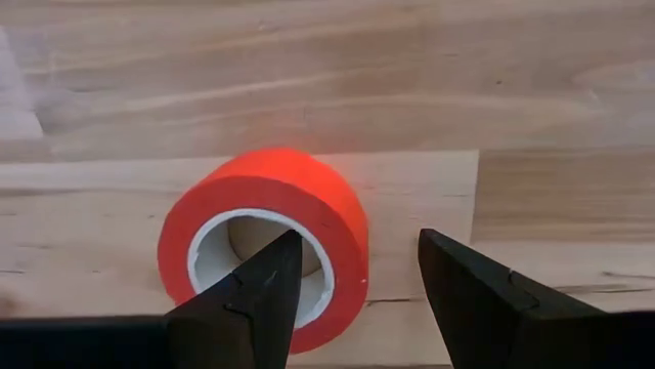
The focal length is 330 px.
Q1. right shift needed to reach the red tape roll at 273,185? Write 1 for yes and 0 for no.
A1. 0

